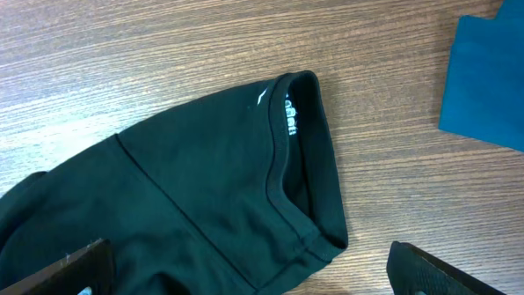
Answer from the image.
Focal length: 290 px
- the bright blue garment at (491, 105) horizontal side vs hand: right
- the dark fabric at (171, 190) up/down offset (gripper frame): down: 54 mm
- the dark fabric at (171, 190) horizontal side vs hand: left
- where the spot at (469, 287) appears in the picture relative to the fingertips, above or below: below
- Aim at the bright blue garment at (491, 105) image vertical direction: up
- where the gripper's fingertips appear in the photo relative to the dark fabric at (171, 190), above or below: below
